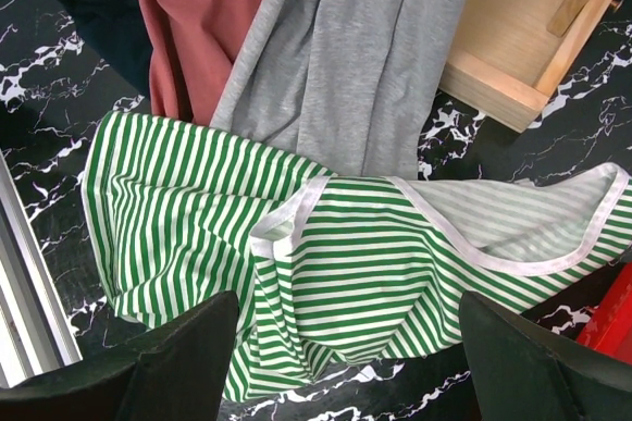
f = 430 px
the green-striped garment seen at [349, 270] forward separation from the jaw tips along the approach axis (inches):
5
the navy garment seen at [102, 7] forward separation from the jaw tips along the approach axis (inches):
12
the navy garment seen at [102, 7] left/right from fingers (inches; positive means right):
-8
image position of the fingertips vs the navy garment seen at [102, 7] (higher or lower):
lower
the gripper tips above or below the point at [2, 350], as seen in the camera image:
above
